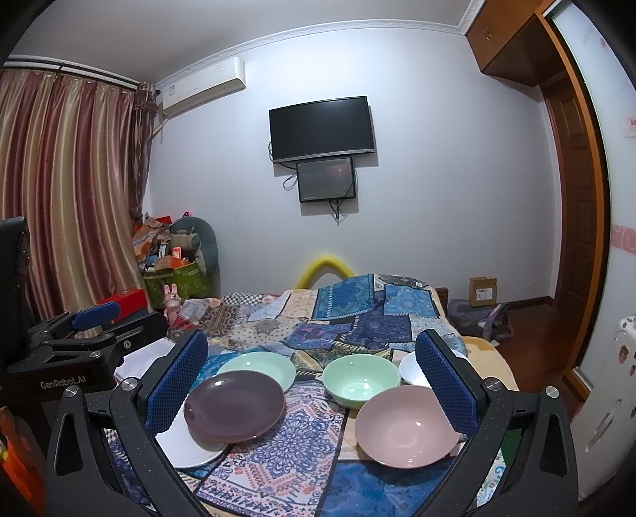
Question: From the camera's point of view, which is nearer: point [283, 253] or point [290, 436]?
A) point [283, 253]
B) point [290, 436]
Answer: B)

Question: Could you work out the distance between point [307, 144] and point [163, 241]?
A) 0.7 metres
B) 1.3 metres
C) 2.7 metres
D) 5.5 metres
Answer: B)

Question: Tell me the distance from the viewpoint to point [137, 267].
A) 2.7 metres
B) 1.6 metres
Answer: B)

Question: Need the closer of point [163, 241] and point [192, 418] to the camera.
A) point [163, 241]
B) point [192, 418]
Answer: B)

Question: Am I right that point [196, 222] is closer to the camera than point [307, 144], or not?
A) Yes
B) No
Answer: B)

